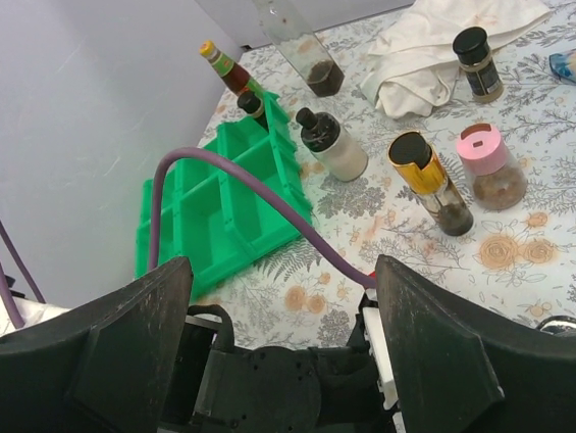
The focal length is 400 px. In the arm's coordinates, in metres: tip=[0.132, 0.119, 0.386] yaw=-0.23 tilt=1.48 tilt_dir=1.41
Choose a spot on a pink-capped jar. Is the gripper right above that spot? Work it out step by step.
Pink-capped jar: at (491, 164)
Spot straight below the gripper: (504, 399)
Gap right in the picture ≈ 0.065 m (as if seen from straight overhead; perspective puts the point's pixel left of the landing spot)
Gap up in the picture ≈ 0.213 m
Picture right, in the arm's axes = (cos(yaw), sin(yaw)) = (cos(-0.23), sin(-0.23)) = (0.974, -0.228)
Picture up, in the arm's axes = (-sin(yaw), cos(yaw)) = (0.228, 0.974)
Move = gap right · picture right + gap up · picture up = 0.065 · (0.974, -0.228) + 0.213 · (0.228, 0.974) = (0.112, 0.193) m
Target = tip + move = (0.132, 0.119) + (0.112, 0.193) = (0.244, 0.312) m
Length of the move = √(0.112² + 0.193²) = 0.223 m
Lined up (within 0.02 m)? 0.223 ≥ 0.02, so no
